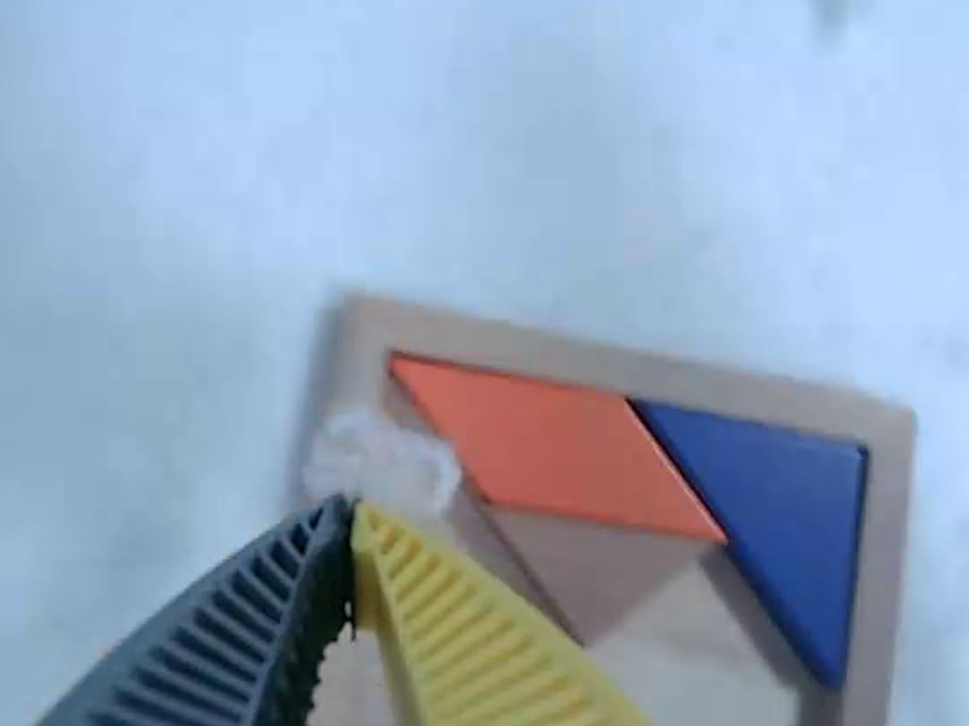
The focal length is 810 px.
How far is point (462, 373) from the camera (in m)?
0.168
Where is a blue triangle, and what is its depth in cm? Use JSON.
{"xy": [783, 488], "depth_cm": 16.6}
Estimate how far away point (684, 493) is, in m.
0.167
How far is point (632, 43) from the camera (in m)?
0.177
